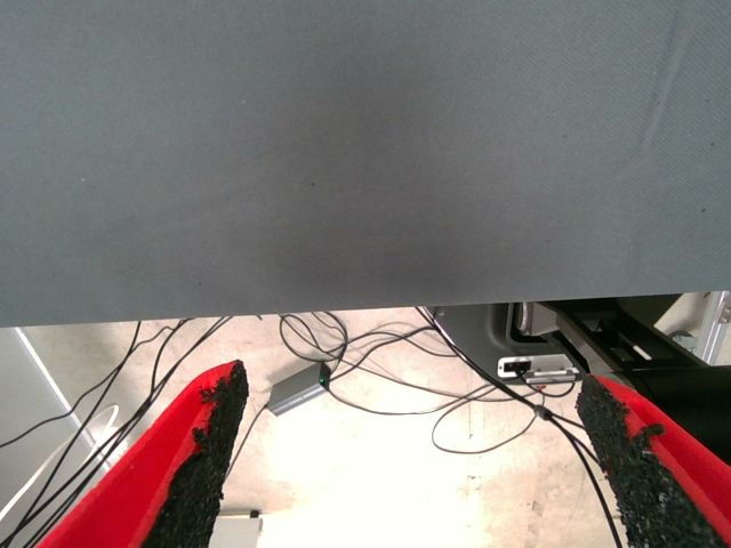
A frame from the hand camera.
[INFO] real distance the spot at pixel (530, 174) to the spot at pixel (169, 117): 14.0 centimeters.
[INFO] real distance the spot at pixel (19, 57) to the spot at pixel (520, 461): 180.9 centimeters.
[INFO] real distance the spot at pixel (354, 417) to the spot at pixel (508, 418): 52.9 centimeters.
[INFO] the spot at pixel (19, 57)/the spot at pixel (354, 417) farther from lens: The spot at pixel (354, 417).
